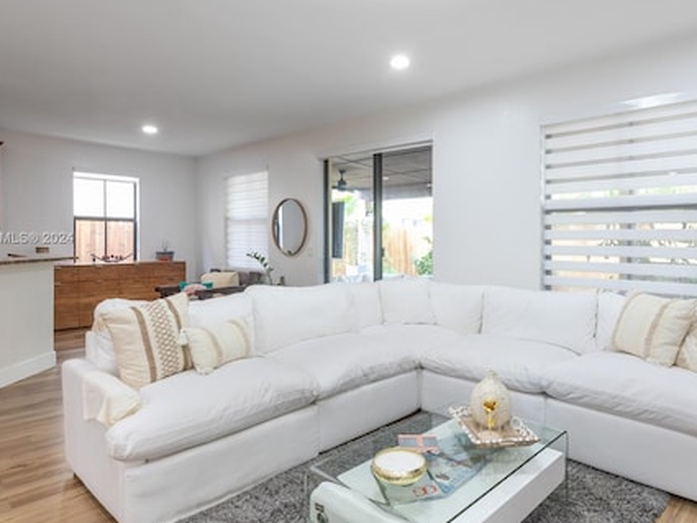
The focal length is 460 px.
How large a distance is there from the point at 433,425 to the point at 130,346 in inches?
61.8

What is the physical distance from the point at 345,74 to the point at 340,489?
10.1ft

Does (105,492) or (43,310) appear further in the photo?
(43,310)

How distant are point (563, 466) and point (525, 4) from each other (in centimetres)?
243

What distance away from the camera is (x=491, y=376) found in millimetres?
2087

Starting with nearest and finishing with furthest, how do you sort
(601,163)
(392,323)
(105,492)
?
(105,492) → (601,163) → (392,323)

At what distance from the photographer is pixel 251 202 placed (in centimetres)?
669

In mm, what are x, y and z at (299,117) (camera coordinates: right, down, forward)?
(-525, -1607, 5093)

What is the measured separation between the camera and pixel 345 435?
280 centimetres

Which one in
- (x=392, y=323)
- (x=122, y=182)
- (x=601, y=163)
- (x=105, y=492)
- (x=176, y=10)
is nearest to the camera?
(x=105, y=492)

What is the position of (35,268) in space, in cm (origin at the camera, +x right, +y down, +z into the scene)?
(-282, 4, 447)

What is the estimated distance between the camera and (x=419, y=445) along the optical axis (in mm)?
2047

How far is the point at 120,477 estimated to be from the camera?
205 cm

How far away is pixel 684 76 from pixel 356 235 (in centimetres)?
338

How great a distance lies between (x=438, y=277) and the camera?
4.31 meters

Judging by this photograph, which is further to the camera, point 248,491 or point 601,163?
point 601,163

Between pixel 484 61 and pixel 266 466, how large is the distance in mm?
3050

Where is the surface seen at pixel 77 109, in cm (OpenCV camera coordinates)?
(-273, -157, 488)

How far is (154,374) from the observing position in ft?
8.06

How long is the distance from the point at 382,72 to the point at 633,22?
5.89 ft

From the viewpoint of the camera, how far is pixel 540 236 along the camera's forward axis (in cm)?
355

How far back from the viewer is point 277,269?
627 centimetres
